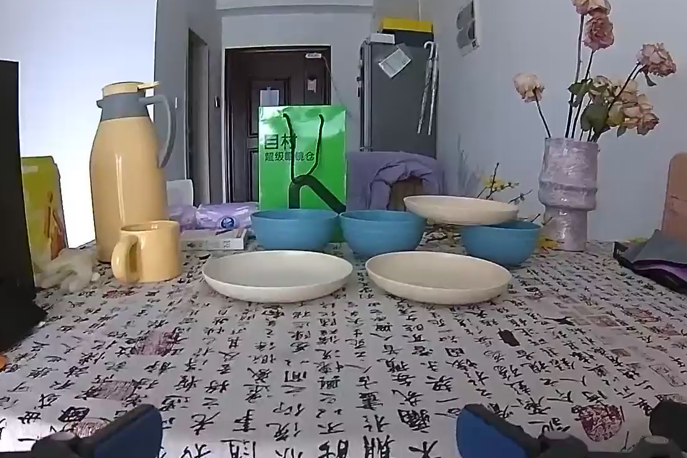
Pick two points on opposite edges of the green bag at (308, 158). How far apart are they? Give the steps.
Actual size: about 16.5 cm
Edges: (258, 157), (345, 159)
Size in the image = sqrt((345 - 258)^2 + (159 - 157)^2) = 87 px
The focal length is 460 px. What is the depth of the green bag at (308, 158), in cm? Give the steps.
Depth = focal length * actual size / size in the image = 460 * 16.5 / 87 = 87.2 cm
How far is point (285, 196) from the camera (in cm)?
87.1
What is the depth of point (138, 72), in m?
2.638
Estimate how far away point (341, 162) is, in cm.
85.2
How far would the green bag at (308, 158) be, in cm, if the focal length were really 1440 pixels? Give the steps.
Depth = focal length * actual size / size in the image = 1440 * 16.5 / 87 = 273.1 cm
